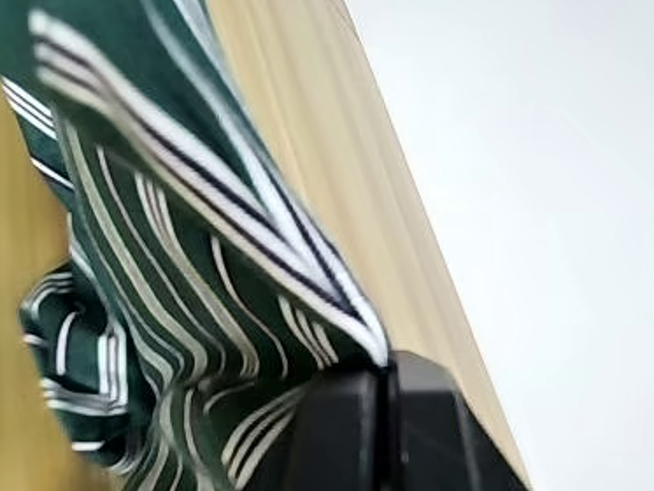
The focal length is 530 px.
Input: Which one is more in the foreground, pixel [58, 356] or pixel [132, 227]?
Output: pixel [132, 227]
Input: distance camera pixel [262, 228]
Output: 79 millimeters
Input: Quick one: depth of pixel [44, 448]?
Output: 194 millimeters
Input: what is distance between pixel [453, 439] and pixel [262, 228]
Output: 40 millimeters
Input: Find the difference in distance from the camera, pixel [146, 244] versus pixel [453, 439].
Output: 52 millimeters
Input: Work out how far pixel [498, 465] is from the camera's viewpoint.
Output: 63 millimeters
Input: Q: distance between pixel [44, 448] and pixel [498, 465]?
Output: 190 millimeters
